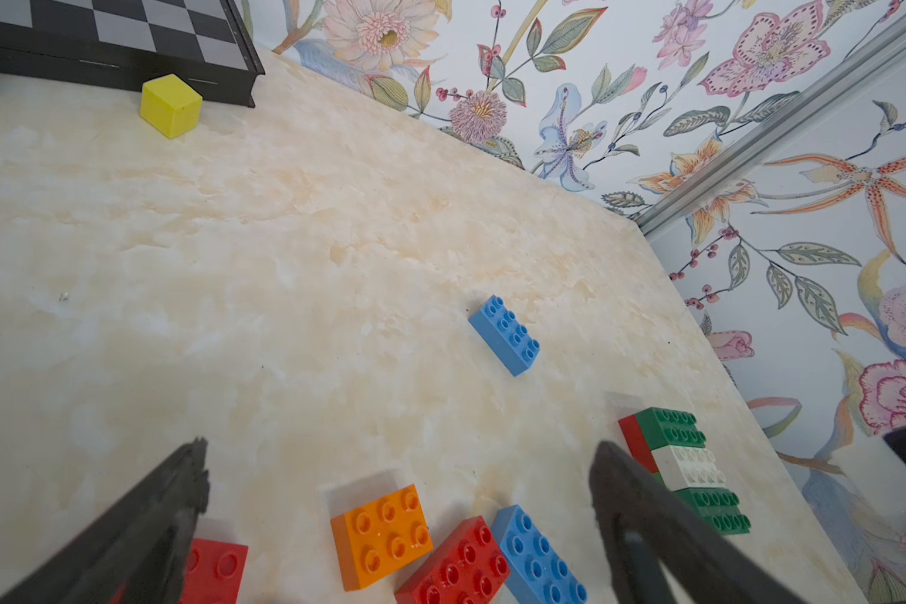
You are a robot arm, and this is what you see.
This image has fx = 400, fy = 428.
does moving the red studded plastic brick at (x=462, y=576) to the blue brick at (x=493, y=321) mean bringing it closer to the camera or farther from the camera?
Farther.

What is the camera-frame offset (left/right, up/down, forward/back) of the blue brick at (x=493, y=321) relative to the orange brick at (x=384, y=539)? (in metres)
Right 0.093 m / up 0.082 m / forward 0.145 m.

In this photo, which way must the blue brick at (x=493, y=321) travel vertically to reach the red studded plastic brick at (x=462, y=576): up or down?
Down.

